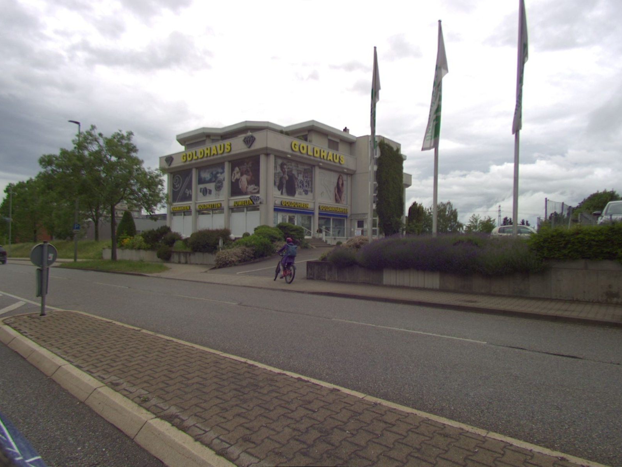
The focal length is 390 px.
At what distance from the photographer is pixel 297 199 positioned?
36.0 metres

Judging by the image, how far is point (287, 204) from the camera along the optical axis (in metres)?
34.6

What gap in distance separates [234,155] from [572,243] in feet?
95.4

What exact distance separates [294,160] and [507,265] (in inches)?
1044

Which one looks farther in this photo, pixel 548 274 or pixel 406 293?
pixel 406 293

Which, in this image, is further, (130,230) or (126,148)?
(130,230)

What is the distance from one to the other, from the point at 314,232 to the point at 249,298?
26.7 metres

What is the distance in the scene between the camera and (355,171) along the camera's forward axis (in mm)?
42228

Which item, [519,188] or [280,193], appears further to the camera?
[280,193]

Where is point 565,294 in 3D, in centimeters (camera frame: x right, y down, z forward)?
(645, 150, 987)

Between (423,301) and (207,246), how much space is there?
70.4ft

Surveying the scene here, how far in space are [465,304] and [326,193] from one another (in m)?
30.6

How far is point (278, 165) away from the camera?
1345 inches

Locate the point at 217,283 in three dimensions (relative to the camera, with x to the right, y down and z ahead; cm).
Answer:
(-382, 198, 1590)

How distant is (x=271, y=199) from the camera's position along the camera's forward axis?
1299 inches

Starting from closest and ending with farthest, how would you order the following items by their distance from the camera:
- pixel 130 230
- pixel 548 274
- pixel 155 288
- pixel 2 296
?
pixel 548 274 < pixel 2 296 < pixel 155 288 < pixel 130 230

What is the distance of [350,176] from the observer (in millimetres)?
42656

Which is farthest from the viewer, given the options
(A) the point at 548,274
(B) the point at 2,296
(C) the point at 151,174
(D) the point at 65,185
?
(C) the point at 151,174

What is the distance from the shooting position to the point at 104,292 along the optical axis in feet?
40.3

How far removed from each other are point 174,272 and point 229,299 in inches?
472

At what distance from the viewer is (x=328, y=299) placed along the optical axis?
1122 cm

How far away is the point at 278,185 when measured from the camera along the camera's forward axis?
3417cm

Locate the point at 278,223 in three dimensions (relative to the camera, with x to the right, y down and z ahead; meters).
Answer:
(-2.88, -0.83, 34.23)
